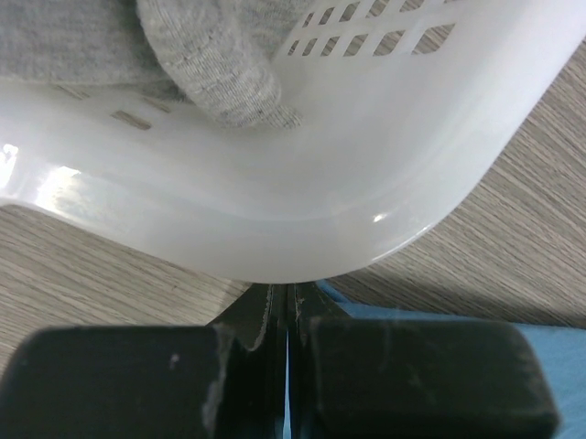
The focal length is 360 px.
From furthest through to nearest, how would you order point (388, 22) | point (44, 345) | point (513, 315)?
point (513, 315), point (388, 22), point (44, 345)

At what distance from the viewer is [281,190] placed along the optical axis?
62 millimetres

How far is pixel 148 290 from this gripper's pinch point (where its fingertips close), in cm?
6.7

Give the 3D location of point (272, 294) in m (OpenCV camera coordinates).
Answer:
(-0.006, 0.020, 0.100)

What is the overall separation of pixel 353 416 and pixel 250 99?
0.06 m

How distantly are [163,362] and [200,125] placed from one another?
0.05 metres

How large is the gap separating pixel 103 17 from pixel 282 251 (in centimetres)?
4.3

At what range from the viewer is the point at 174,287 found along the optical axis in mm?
166

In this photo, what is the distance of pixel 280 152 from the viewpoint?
7.2 cm

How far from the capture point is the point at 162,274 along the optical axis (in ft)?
0.54

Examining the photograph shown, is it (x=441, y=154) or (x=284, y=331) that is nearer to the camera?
(x=441, y=154)

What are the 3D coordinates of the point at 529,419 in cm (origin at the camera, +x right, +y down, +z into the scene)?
(1.9, 1.6, 2.9)

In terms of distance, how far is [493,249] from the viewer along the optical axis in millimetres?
188

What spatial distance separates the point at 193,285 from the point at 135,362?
0.14m

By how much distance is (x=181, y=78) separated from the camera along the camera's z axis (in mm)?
60

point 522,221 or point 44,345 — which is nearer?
point 44,345

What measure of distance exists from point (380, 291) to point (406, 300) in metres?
0.02

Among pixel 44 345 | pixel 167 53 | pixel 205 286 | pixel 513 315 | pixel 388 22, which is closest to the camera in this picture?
pixel 44 345

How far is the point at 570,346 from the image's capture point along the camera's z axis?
21.5 cm

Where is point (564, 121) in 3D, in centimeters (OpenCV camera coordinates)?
(13.3, -4.9, 17.4)

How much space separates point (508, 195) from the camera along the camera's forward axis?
181 mm

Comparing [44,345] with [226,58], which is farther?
[226,58]

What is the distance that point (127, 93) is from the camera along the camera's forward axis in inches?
2.54

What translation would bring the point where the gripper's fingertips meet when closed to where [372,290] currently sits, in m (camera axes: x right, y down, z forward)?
(0.043, 0.017, 0.034)

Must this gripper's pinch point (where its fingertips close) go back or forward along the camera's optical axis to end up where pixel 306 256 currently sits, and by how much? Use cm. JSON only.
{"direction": "back", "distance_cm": 9.1}

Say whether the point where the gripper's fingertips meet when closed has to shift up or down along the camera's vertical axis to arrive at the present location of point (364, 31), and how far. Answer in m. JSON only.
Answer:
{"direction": "up", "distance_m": 0.065}

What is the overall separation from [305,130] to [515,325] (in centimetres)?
19.5
